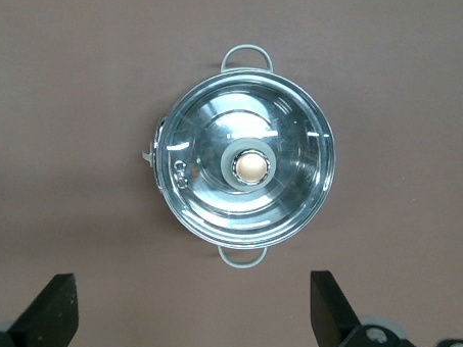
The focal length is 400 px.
Query: Are my fingertips within 500 millimetres of the pot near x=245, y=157?
Result: Yes
